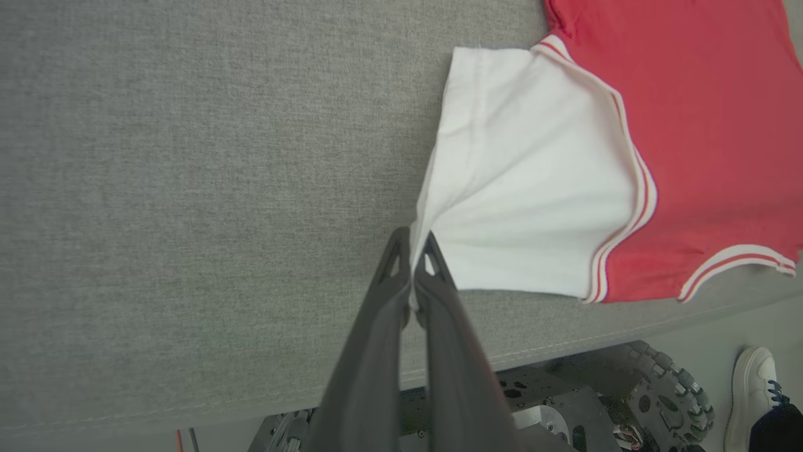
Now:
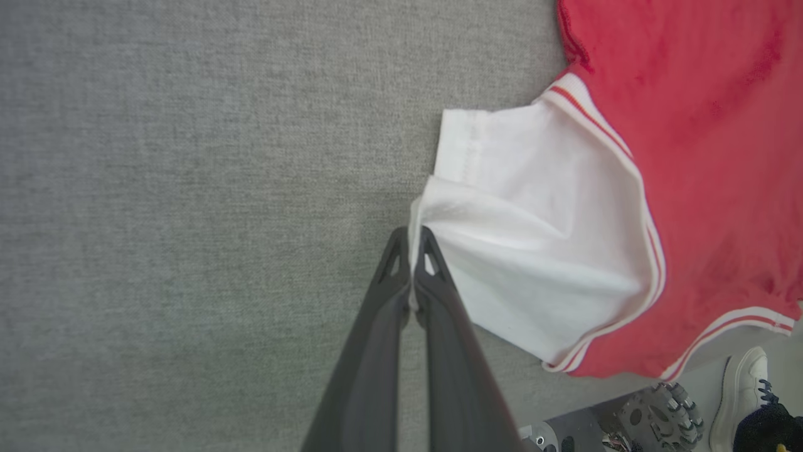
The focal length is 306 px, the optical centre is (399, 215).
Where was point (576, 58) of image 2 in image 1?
[555, 25]
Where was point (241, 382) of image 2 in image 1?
[289, 265]
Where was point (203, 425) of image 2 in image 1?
[254, 304]
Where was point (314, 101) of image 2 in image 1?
[355, 41]
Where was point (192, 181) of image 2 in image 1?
[262, 93]
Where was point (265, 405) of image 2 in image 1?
[307, 289]
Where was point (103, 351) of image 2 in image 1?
[178, 227]
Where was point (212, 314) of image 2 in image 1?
[270, 202]
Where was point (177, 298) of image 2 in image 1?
[243, 186]
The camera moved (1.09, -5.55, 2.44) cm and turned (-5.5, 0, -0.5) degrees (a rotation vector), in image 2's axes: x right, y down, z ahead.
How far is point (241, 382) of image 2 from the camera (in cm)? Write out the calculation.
Same point in image 1: (289, 265)
Lens distortion: small
Without the rotation = (289, 265) rotated by (5.5, 0, 0.5) degrees = (290, 234)
Shift in y = 234 - 382 = -148 px
Pixels from centre = 234 - 215 = 19 px
Depth = (focal length × move down - pixels from centre × move ahead) / shift = (306 × (-5.55) - 19 × 2.44) / (-148) = (-1698.3 - 46.36) / (-148) = -1744.66 / (-148) = 11.8 cm
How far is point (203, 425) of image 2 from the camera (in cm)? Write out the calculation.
Same point in image 1: (254, 304)
Lens distortion: too large to triangulate
Estimated depth ≈ 11.4 cm
